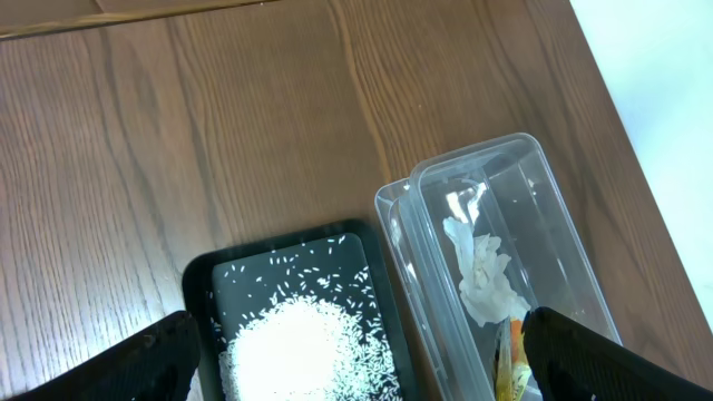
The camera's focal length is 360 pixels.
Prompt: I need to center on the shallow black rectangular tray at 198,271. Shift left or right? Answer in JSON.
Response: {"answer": "left"}

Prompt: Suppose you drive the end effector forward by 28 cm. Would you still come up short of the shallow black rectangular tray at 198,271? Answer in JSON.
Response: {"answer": false}

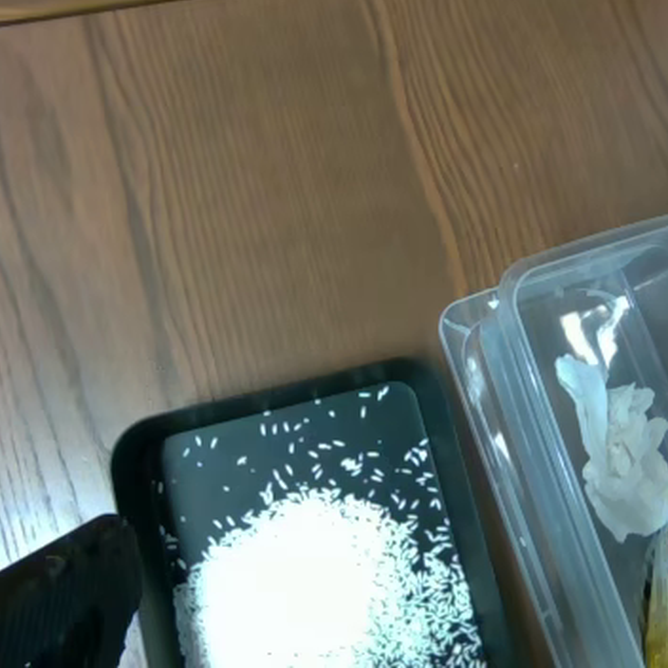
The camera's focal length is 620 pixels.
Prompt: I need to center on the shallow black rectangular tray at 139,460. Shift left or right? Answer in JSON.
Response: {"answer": "left"}

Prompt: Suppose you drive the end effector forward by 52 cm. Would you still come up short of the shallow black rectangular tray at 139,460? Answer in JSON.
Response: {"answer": false}

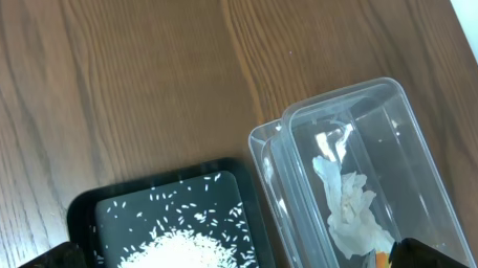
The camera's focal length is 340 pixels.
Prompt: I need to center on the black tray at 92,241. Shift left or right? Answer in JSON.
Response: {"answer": "left"}

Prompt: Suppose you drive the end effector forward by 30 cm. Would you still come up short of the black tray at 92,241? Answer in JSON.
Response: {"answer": false}

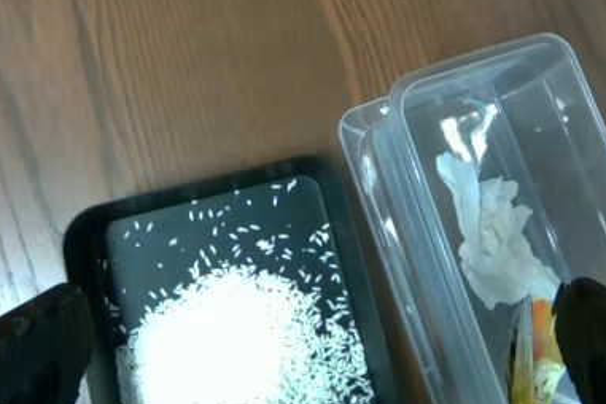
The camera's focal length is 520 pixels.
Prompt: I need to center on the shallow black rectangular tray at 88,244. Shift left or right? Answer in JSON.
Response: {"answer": "left"}

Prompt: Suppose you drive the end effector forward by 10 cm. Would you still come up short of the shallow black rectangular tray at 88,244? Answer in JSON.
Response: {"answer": true}

